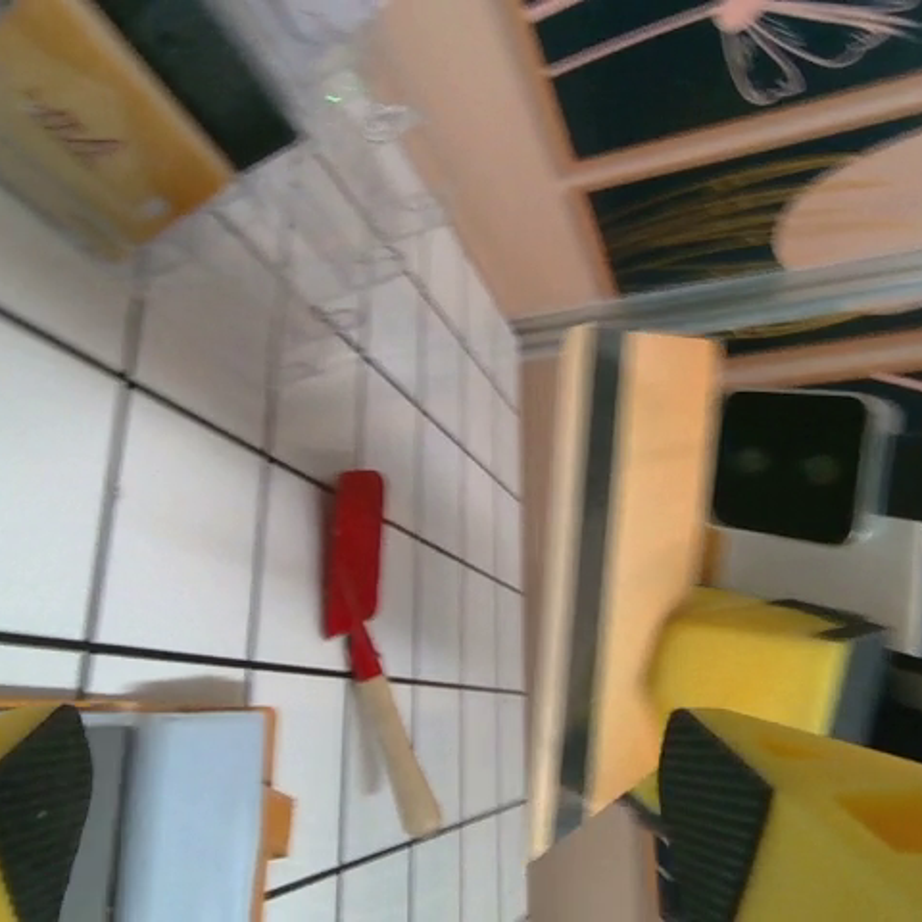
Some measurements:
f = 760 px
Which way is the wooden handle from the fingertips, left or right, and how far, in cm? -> 2.6 centimeters to the right.
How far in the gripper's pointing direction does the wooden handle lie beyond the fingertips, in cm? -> 21.8 centimeters.
